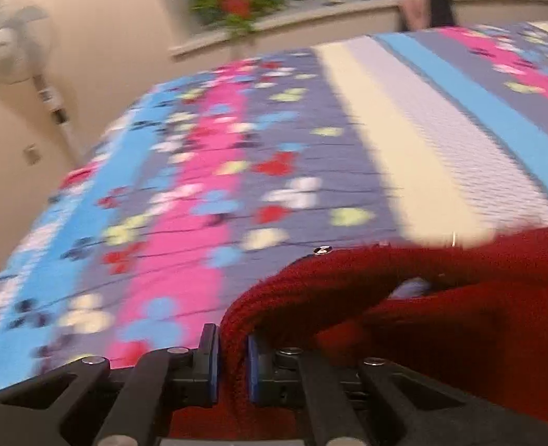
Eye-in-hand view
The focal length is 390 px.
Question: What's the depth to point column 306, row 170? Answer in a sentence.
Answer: Seen from the camera, point column 306, row 170 lies at a depth of 52.4 cm.

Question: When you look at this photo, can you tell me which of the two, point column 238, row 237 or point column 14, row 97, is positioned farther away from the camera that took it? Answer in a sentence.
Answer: Of point column 238, row 237 and point column 14, row 97, the camera is farther from point column 14, row 97.

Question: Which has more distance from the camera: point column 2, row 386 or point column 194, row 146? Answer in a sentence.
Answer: Seen from the camera, of point column 194, row 146 and point column 2, row 386 the further one is point column 194, row 146.

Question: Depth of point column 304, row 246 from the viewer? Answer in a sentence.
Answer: In camera coordinates, point column 304, row 246 has a depth of 40.0 cm.

